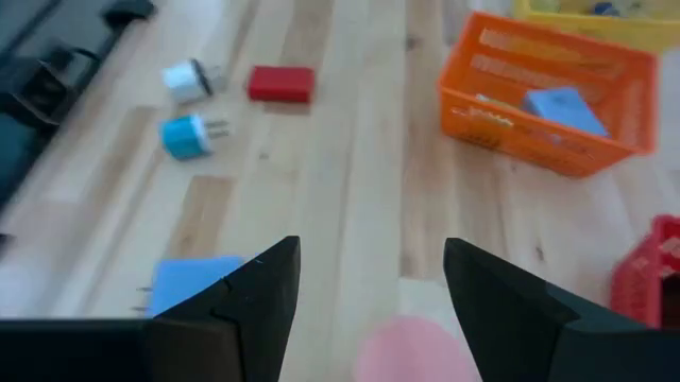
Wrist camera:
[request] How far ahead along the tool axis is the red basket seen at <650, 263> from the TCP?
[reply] Around 0.076 m forward.
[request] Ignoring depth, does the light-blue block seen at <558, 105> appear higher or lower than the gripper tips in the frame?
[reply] The light-blue block seen at <558, 105> is higher in the frame.
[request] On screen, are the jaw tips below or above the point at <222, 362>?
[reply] In the photo, the jaw tips are above the point at <222, 362>.
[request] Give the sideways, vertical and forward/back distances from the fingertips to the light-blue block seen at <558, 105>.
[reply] The light-blue block seen at <558, 105> is 0.172 m to the right, 0.024 m up and 0.200 m forward.
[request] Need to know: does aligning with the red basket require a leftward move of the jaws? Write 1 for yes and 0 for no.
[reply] 0
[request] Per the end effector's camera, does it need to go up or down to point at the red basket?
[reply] Down, as the camera sees it.
